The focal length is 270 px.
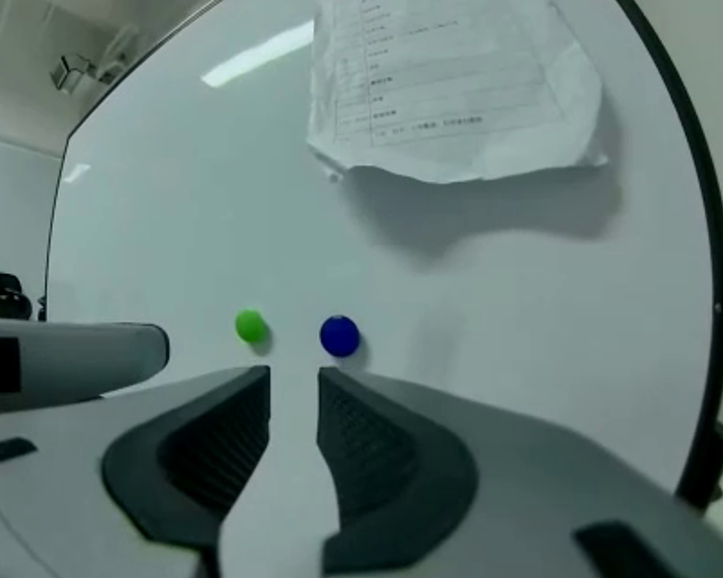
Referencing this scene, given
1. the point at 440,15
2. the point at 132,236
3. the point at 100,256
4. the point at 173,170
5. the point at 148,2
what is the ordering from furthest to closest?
1. the point at 148,2
2. the point at 100,256
3. the point at 132,236
4. the point at 173,170
5. the point at 440,15

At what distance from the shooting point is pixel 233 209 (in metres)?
0.23

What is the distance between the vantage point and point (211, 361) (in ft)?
0.77

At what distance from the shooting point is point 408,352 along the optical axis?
0.19 m

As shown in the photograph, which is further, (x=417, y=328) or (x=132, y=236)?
(x=132, y=236)

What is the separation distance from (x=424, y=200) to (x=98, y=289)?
1.617ft

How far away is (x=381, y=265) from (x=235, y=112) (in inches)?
8.70

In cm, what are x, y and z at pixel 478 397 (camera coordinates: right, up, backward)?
(7.6, -6.9, -17.4)

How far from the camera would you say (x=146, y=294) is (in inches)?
10.60

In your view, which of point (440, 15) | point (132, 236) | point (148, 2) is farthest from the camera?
point (148, 2)

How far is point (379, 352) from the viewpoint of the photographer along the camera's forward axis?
0.19 m

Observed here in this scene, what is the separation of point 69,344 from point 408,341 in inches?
7.06

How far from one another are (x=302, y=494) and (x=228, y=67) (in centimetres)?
45.4

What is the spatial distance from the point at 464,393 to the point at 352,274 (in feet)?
0.35

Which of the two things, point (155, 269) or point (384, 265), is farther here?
point (155, 269)

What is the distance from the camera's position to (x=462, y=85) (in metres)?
0.16

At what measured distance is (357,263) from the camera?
0.19m

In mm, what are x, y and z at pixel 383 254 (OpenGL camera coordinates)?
(15, 23, -189)

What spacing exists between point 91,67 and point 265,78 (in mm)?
2973

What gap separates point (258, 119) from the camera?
215 millimetres

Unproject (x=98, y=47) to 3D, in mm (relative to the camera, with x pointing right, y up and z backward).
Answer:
(-2370, 2249, -1142)

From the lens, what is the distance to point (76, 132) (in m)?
0.41
